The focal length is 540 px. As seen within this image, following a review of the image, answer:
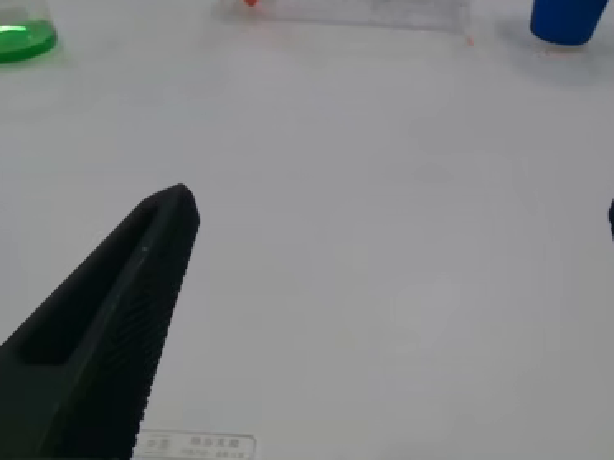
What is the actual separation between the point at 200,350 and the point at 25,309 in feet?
0.304

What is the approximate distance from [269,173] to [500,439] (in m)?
0.213

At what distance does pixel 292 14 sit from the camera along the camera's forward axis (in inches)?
20.68

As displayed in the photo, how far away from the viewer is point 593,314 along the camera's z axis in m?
0.268

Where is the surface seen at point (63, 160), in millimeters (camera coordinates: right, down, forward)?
(-158, -45, 368)

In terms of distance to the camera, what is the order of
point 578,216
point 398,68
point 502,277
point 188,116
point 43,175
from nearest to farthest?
point 502,277, point 578,216, point 43,175, point 188,116, point 398,68

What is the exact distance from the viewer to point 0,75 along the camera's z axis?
0.448m

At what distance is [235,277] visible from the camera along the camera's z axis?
0.293 m

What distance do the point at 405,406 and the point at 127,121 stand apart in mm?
286

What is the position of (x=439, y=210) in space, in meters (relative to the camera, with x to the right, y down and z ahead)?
(0.083, -0.012, 0.328)

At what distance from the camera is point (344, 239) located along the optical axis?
31.2 cm

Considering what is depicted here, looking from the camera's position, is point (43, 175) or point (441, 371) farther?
point (43, 175)

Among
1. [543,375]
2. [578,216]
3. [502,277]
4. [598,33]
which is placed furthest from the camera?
[598,33]

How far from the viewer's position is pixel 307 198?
0.338 metres

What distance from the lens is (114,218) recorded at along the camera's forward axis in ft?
1.076

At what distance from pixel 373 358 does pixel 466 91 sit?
26.7 centimetres

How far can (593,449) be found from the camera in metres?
0.217

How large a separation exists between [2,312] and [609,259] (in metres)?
0.326

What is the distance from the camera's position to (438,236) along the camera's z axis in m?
0.311

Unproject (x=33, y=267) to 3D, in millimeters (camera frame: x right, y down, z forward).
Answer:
(-144, 20, 302)

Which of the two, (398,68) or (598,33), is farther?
(598,33)

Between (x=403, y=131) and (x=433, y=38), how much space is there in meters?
0.162
